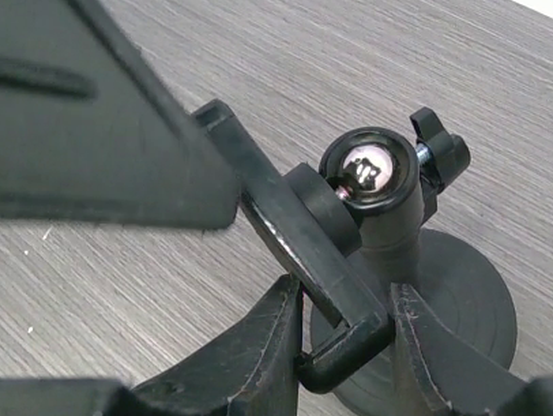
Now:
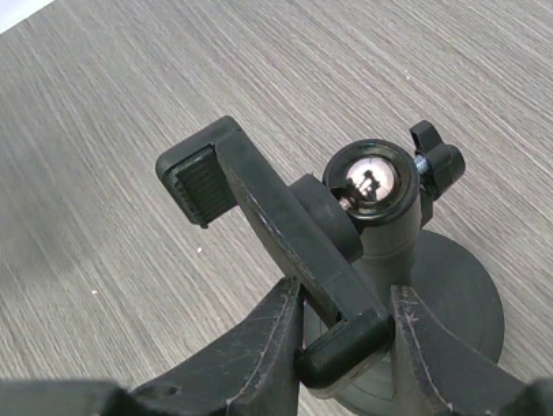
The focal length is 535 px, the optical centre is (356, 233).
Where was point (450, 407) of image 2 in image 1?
on the gripper
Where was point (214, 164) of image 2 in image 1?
moved
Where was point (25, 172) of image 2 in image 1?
out of view
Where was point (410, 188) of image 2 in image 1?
moved
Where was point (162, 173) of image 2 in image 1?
moved
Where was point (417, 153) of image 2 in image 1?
moved
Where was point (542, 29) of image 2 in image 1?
[357, 64]
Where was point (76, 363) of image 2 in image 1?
out of view
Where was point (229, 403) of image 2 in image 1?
on the gripper
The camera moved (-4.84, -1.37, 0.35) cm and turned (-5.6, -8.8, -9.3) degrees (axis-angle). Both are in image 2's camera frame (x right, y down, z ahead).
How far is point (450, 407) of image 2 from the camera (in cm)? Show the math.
Match in image 1: it moves with the camera, so can't triangulate
Estimated depth ≈ 6.6 cm
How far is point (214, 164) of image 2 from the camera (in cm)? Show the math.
Match in image 1: it moved, so can't triangulate
Estimated depth ≈ 13.6 cm
